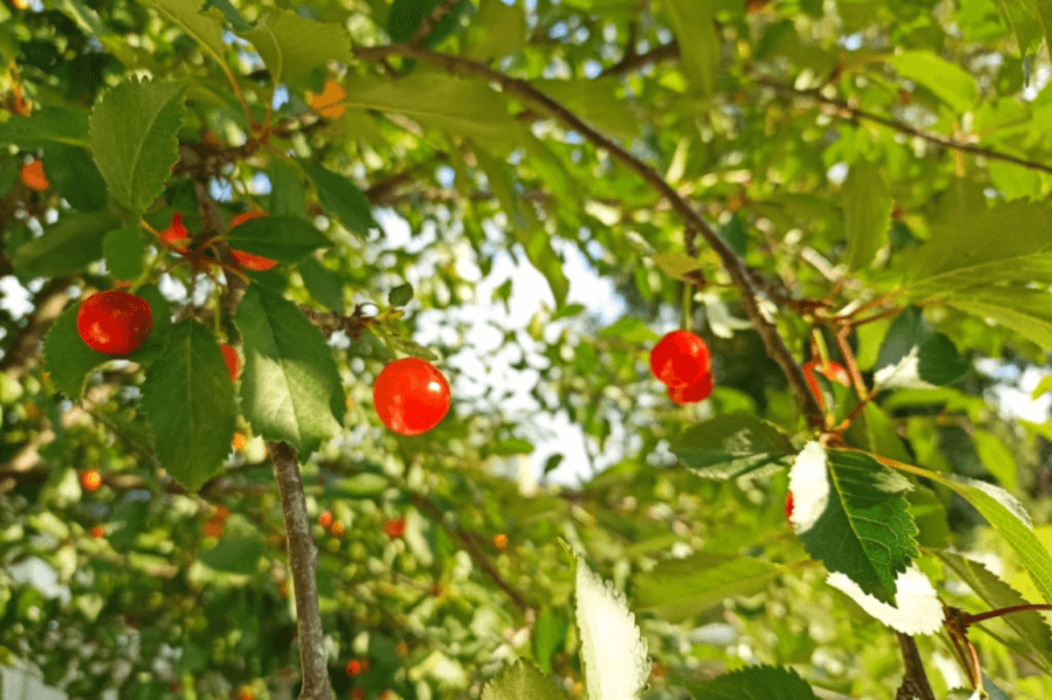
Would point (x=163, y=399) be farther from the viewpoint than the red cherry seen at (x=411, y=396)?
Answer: No
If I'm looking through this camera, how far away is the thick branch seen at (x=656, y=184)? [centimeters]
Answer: 20.1 centimeters
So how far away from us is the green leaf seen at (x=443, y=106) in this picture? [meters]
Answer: 0.189 meters
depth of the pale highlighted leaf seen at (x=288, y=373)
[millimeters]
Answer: 156 millimeters
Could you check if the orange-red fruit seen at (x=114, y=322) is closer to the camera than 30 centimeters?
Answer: Yes
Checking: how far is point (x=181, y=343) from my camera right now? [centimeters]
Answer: 15.6 centimeters
